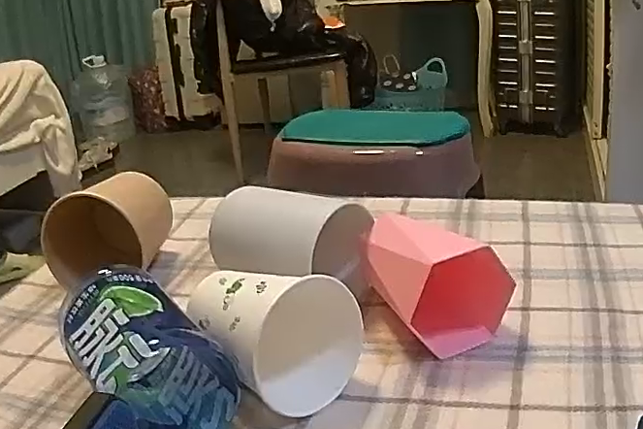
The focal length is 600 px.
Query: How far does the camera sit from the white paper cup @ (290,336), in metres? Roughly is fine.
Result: About 0.29 m.
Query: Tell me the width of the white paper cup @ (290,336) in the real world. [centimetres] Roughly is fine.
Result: That'd be about 7 cm.
